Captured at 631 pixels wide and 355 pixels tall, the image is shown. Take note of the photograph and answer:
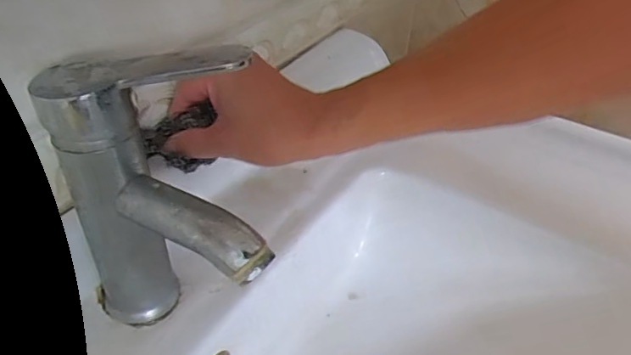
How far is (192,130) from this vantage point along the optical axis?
15.79 inches

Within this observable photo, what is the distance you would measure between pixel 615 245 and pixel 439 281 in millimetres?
154

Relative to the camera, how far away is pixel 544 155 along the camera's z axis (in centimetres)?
50.4

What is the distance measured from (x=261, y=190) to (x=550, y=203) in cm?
26.7

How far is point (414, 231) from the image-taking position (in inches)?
19.93

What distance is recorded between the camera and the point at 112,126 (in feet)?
0.887

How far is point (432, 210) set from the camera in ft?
1.651

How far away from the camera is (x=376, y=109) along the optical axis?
34.5cm

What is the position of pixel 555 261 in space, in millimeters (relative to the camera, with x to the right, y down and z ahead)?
(213, 74, 462)

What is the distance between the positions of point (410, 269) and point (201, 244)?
0.927ft

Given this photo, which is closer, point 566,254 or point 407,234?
point 566,254

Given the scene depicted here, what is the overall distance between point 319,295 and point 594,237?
25.4 centimetres

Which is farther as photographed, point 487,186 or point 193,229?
point 487,186

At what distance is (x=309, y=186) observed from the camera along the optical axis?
0.474 metres

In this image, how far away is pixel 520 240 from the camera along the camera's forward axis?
47.6 cm

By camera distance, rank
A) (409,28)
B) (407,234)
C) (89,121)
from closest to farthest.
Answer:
(89,121) < (407,234) < (409,28)

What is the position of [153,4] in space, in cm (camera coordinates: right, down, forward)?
(-11.3, -12.0, 36.1)

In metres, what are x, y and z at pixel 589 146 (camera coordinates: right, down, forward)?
(0.264, -0.030, 0.503)

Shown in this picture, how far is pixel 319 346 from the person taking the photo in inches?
19.06

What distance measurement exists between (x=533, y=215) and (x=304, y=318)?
0.234 meters

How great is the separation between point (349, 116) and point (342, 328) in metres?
0.232

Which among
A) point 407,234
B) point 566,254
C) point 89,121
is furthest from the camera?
point 407,234

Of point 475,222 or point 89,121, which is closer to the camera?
point 89,121
